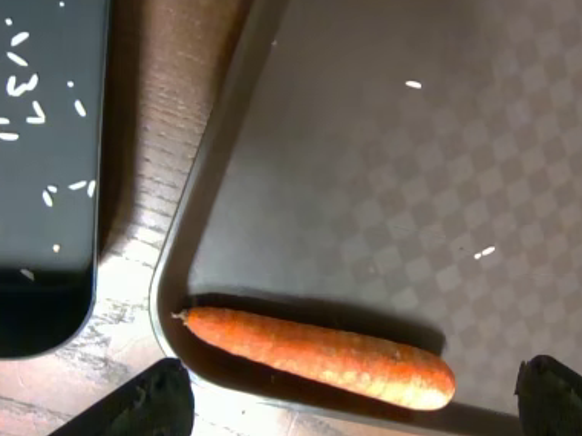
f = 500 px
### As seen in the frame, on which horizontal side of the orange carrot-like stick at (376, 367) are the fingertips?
Left.

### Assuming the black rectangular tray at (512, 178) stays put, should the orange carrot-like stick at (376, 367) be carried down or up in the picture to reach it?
Up.

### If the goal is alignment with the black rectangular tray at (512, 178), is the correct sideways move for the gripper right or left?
Right.

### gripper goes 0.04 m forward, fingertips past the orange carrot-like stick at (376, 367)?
Nope.

